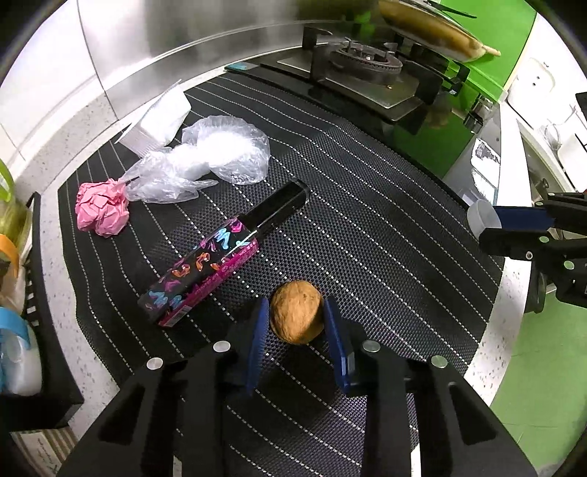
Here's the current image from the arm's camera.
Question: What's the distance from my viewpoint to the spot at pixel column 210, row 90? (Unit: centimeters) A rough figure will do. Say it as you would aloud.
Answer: twenty-three centimetres

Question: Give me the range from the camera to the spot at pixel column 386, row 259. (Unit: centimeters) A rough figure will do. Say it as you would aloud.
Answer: fourteen centimetres

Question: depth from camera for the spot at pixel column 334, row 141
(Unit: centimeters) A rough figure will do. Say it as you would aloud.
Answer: nineteen centimetres

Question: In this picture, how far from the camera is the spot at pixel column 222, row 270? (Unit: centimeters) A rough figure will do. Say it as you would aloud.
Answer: twelve centimetres

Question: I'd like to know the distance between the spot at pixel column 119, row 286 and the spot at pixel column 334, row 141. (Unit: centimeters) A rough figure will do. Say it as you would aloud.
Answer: twenty-one centimetres

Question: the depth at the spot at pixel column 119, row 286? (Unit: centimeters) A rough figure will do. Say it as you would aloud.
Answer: twelve centimetres

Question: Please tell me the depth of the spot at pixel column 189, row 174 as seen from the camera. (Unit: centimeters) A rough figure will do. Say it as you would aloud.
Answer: thirteen centimetres

